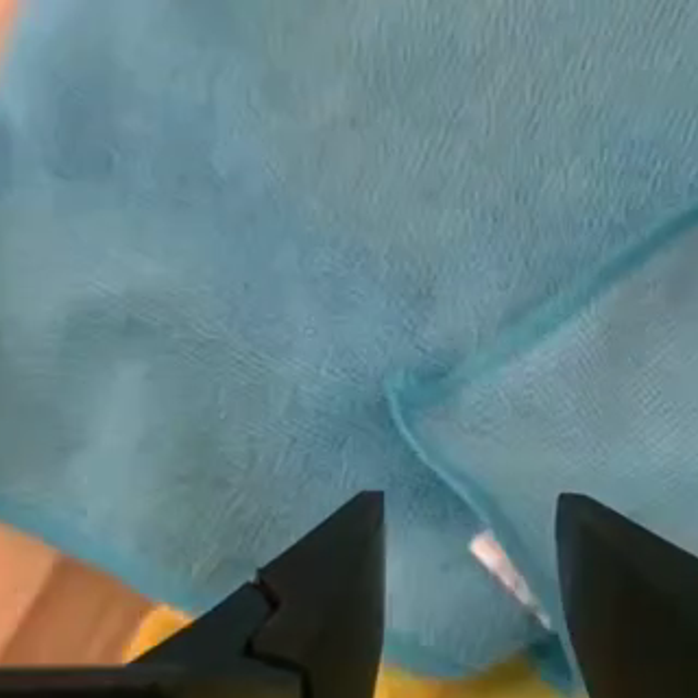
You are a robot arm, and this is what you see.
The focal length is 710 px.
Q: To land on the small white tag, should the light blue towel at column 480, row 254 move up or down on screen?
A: down
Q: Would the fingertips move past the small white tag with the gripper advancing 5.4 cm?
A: yes
